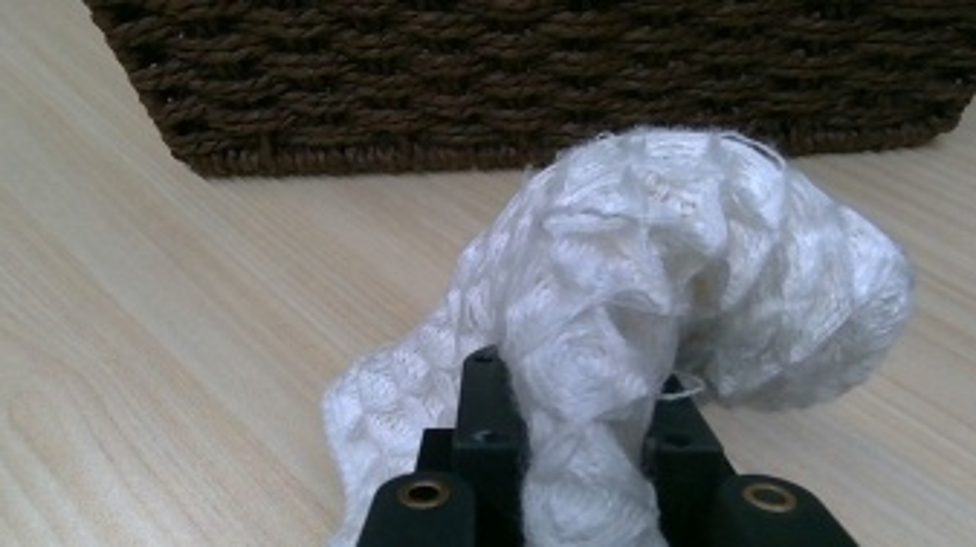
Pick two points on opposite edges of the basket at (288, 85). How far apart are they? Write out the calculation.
Actual span: about 24.9 cm
Opposite edges: (137, 88), (974, 88)
Span in the image = 974 - 137 = 837 px
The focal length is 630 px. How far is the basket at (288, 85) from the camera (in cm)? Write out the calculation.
Depth = focal length * actual span / span in the image = 630 * 24.9 / 837 = 18.7 cm
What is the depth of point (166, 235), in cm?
19.3
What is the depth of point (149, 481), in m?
0.151
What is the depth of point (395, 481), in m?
0.073
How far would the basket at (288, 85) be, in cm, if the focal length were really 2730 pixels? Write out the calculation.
Depth = focal length * actual span / span in the image = 2730 * 24.9 / 837 = 81.2 cm
